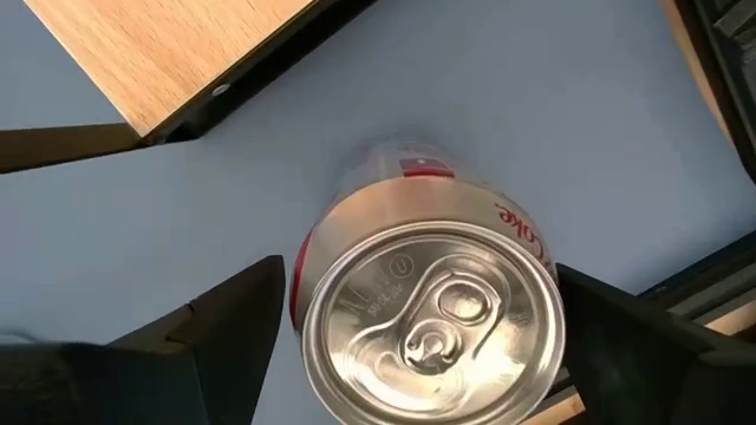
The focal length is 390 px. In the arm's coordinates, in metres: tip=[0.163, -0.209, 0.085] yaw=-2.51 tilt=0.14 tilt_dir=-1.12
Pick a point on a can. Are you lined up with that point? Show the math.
Can: pixel (429, 316)
Spot straight below the gripper: (419, 279)
Error right in the image: about -0.001 m
Error up in the image: about 0.001 m
Image right, in the arm's axes = (cos(yaw), sin(yaw)) = (cos(-2.51), sin(-2.51)) = (-0.807, -0.590)
Image up, in the arm's axes = (-sin(yaw), cos(yaw)) = (0.590, -0.807)
Move = error right * image right + error up * image up = -0.001 * (-0.807, -0.590) + 0.001 * (0.590, -0.807) = (0.001, 0.000) m
Target = tip + move = (0.163, -0.209) + (0.001, 0.000) = (0.164, -0.209) m
Distance to move = sqrt(0.001^2 + 0.000^2) = 0.001 m
Lined up (within 0.02 m)? 0.001 < 0.02, so yes
